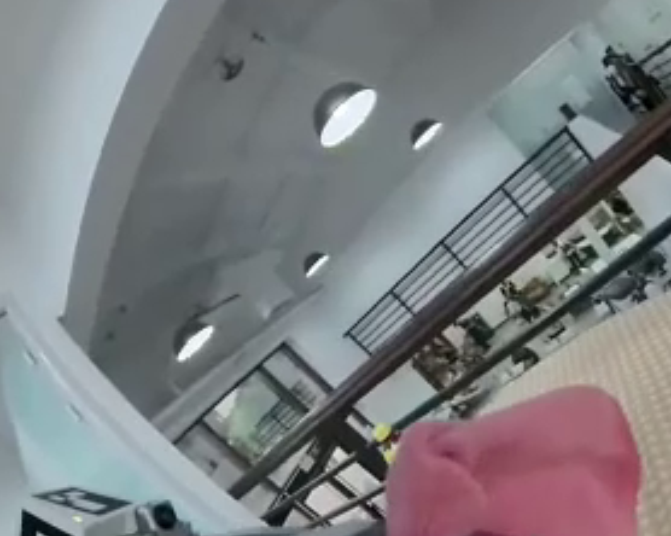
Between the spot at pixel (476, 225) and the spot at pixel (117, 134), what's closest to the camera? spot at pixel (117, 134)
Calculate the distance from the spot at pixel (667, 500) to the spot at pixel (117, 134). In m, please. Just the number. 1.83
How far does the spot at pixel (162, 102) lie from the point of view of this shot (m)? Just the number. 1.44
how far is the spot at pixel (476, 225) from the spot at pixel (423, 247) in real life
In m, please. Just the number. 1.22
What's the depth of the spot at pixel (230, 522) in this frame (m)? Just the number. 1.55
